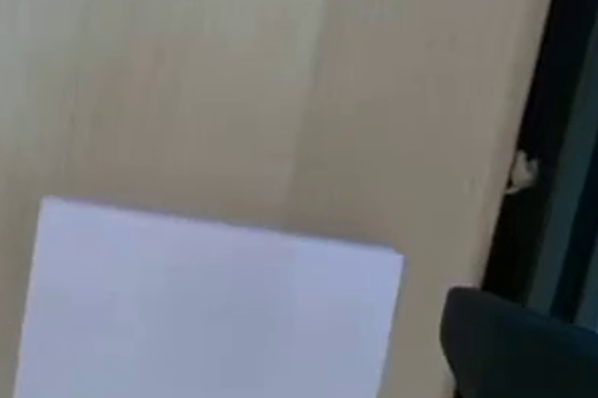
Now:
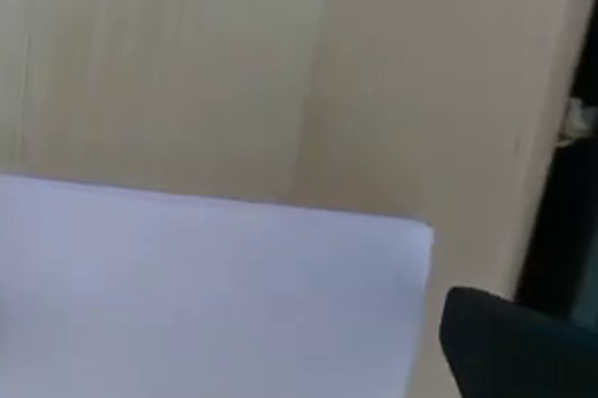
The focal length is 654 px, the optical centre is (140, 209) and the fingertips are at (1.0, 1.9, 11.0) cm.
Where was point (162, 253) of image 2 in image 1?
[180, 267]
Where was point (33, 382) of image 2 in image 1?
[67, 374]
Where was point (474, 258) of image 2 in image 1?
[437, 283]
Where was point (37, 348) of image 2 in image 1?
[72, 344]
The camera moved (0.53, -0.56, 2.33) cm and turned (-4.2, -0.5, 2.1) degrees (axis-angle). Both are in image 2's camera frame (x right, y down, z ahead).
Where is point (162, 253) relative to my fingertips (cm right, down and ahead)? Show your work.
Match in image 1: (180, 267)
Lens distortion: small
Without the rotation = (180, 267) rotated by (4.2, 0.5, -2.1) degrees = (187, 217)
Disparity in y = 217 - 253 = -36 px
Pixels from centre = 217 - 209 = 8 px
Depth = (focal length × move down - pixels from centre × move ahead) / disparity = (654 × (-0.56) - 8 × 2.33) / (-36) = (-366.24 - 18.64) / (-36) = -384.88 / (-36) = 10.7 cm
Right of the camera = (x - centre x) × depth / focal length = (162 - 140) × 10.7 / 654 = 0.4 cm
Down from the camera = (y - centre y) × depth / focal length = (253 - 209) × 10.7 / 654 = 0.7 cm
From the fingertips = (right, down, depth) - fingertips = (0.4, 0.7, 10.7) - (1.0, 1.9, 11.0) = (-0.6, -1.2, -0.3) cm
Between the fingers? maybe
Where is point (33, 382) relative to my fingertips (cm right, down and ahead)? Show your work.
Match in image 1: (67, 374)
Lens distortion: small
Without the rotation = (67, 374) rotated by (4.2, 0.5, -2.1) degrees = (79, 326)
Disparity in y = 326 - 382 = -56 px
Pixels from centre = 326 - 209 = 117 px
Depth = (focal length × move down - pixels from centre × move ahead) / disparity = (654 × (-0.56) - 117 × 2.33) / (-56) = (-366.24 - 272.61) / (-56) = -638.85 / (-56) = 11.4 cm
Right of the camera = (x - centre x) × depth / focal length = (33 - 140) × 11.4 / 654 = -1.9 cm
Down from the camera = (y - centre y) × depth / focal length = (382 - 209) × 11.4 / 654 = 3.0 cm
From the fingertips = (right, down, depth) - fingertips = (-1.9, 3.0, 11.4) - (1.0, 1.9, 11.0) = (-2.9, 1.1, 0.4) cm
Between the fingers? maybe
